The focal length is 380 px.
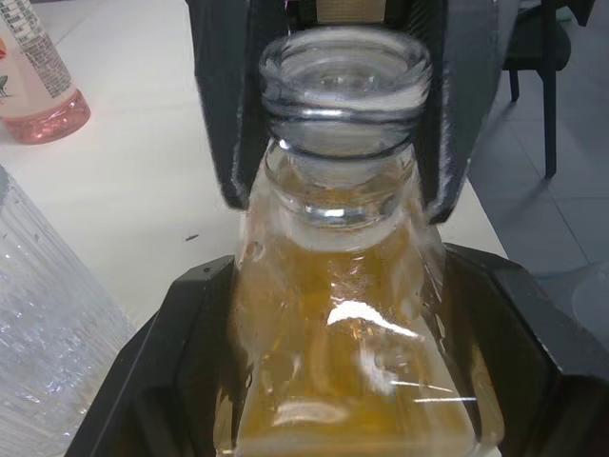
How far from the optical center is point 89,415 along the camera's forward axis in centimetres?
5.4

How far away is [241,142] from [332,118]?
0.016 metres

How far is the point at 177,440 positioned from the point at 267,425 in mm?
15

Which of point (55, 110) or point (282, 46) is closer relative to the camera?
point (282, 46)

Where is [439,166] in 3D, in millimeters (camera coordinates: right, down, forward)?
(24, -11, 66)

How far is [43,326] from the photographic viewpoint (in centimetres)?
11.3

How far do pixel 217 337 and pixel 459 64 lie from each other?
0.064m

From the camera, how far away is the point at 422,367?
6.6 cm

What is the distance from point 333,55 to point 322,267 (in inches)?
1.56

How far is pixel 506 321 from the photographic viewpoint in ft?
0.206

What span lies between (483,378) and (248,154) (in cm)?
6.1

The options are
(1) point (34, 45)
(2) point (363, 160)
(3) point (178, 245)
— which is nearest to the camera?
(2) point (363, 160)

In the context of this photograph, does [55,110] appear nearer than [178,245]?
No

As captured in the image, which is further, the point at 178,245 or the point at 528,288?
the point at 178,245

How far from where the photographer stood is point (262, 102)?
6.8cm

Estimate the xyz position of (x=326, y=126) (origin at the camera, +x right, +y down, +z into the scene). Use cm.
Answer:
(0.4, -1.7, 6.3)

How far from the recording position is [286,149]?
0.205 feet

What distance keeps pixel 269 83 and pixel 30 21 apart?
288 millimetres

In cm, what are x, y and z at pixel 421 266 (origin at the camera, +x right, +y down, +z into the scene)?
(2.5, 0.8, 7.9)

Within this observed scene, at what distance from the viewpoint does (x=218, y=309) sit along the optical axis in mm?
72

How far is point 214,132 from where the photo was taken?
66mm

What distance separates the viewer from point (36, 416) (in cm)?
12.4

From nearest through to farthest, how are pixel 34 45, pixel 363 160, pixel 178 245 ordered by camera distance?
1. pixel 363 160
2. pixel 178 245
3. pixel 34 45
